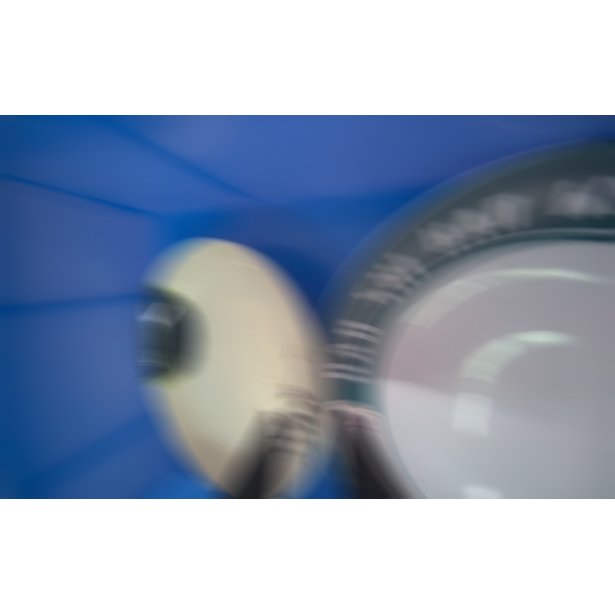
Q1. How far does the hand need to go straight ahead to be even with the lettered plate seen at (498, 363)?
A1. 10 mm from the fingertips.

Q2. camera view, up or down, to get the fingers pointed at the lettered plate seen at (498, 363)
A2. Up, toward the lettered plate seen at (498, 363).

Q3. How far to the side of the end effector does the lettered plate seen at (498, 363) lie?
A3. 84 mm right.

